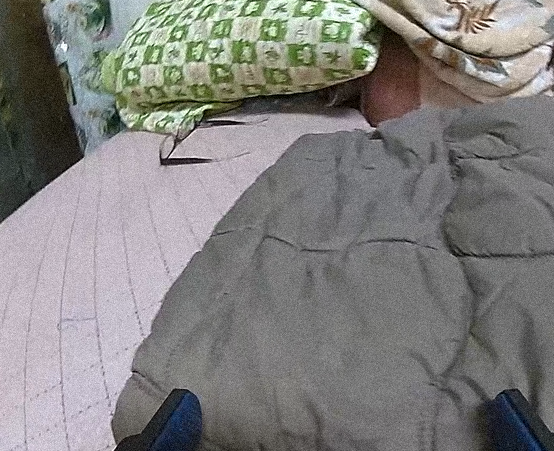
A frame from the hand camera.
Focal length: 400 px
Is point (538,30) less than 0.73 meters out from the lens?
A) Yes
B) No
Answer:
A
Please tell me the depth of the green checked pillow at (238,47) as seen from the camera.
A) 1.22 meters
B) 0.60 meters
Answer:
B
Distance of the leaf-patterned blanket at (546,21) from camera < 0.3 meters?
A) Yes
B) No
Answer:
B
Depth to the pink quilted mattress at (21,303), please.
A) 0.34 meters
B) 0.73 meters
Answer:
A
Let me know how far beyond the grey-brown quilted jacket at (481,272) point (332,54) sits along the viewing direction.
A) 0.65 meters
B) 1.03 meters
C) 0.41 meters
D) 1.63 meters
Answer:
C
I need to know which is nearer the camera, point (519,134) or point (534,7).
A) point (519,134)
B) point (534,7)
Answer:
A
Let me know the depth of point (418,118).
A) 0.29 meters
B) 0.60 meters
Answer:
A
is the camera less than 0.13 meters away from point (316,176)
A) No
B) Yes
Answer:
A
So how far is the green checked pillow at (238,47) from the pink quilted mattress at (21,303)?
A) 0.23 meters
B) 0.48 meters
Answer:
B
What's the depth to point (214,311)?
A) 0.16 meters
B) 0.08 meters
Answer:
A
